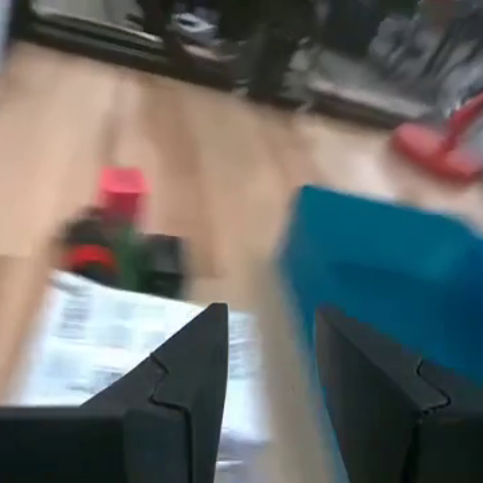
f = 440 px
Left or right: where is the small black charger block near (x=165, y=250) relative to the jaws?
left
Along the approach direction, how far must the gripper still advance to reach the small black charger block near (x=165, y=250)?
19.2 centimeters
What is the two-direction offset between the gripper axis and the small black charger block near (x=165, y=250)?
left by 5.8 centimeters; down by 5.7 centimeters
